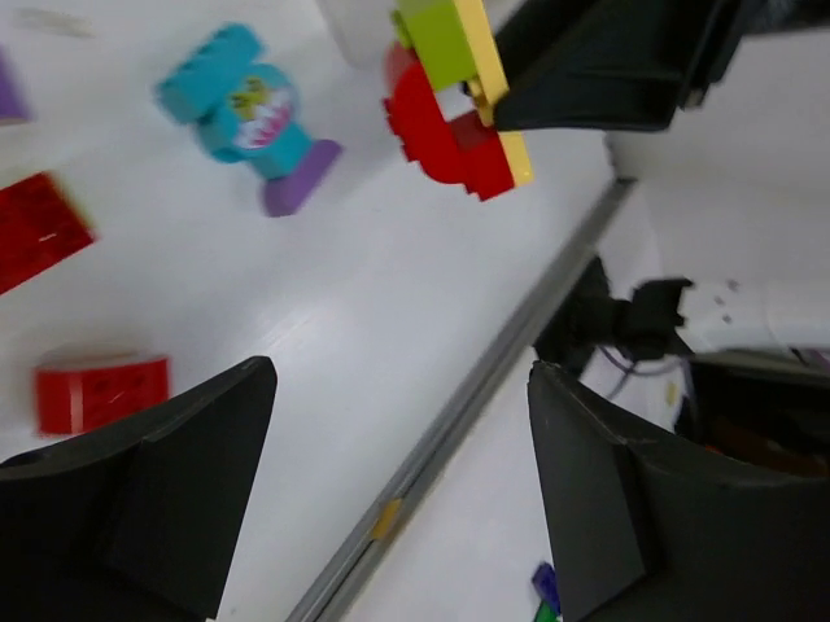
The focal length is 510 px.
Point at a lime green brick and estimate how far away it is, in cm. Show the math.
Position in the image: (431, 26)
Opposite edges: (414, 47), (461, 29)
Size in pixels = sqrt((461 - 414)^2 + (47 - 29)^2) = 50 px
Real size ≈ 1.9 cm
Depth = focal length * real size / size in pixels = 510 * 1.9 / 50 = 19.4 cm
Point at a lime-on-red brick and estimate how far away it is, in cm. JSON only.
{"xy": [42, 230], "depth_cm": 19.3}
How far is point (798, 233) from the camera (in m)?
0.705
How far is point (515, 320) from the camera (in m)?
0.572
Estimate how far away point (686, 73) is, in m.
0.209
